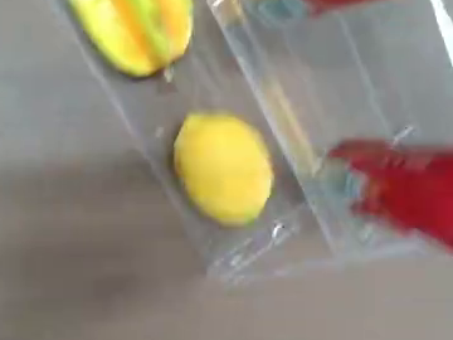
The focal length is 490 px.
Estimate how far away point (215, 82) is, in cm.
37.4
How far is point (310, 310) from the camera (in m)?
0.441
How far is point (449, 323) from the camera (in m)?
0.488
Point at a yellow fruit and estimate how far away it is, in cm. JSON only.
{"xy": [223, 168], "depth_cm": 33.1}
